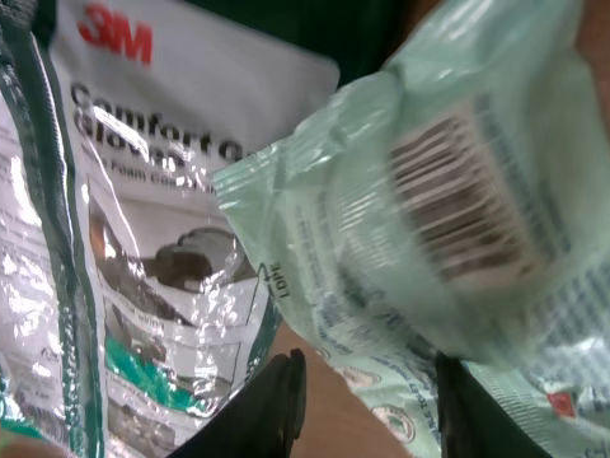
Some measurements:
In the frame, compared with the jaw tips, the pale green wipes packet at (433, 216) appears higher.
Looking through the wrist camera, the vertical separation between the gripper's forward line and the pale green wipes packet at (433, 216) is 40 millimetres up.
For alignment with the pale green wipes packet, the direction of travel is right.
